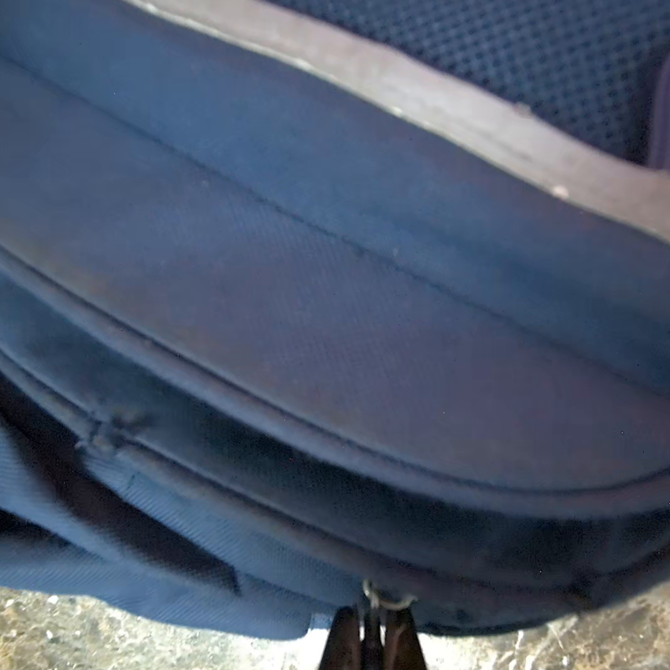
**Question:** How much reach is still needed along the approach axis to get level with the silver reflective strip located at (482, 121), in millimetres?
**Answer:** about 16 millimetres

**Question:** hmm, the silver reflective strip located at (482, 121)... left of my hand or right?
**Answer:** right

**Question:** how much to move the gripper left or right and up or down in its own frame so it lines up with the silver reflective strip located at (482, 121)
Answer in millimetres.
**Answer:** right by 18 millimetres, up by 93 millimetres

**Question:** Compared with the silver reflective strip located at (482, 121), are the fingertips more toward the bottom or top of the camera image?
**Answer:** bottom

